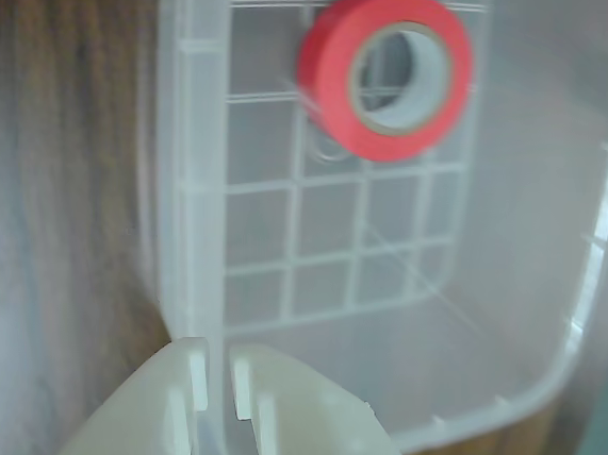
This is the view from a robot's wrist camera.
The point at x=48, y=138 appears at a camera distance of 16.9 centimetres.
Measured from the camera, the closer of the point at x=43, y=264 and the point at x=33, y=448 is the point at x=43, y=264.
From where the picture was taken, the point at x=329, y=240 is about 22.7 centimetres away.
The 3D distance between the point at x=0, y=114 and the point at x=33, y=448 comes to 19.1 centimetres.
